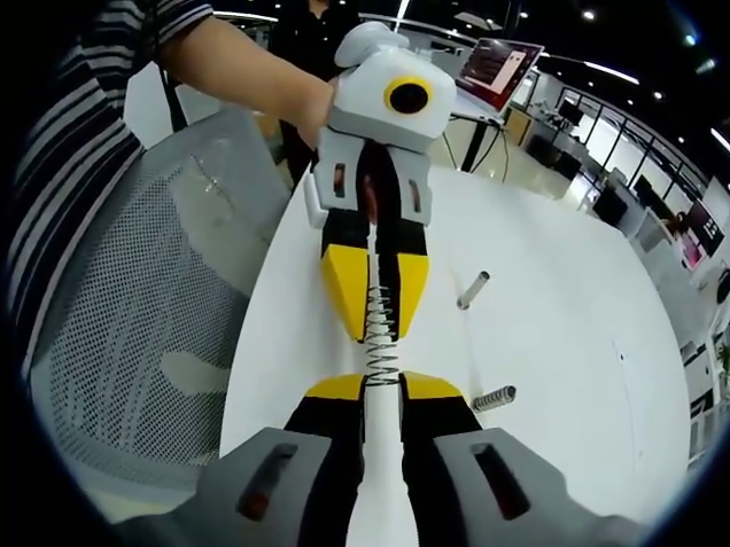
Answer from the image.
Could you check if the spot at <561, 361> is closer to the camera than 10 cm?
no
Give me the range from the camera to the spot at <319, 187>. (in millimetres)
127 mm
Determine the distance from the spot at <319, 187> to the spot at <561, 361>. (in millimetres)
345 mm
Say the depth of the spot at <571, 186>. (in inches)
122.4 in
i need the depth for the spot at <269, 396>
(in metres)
0.183 m
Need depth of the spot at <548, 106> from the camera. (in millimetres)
3026 mm
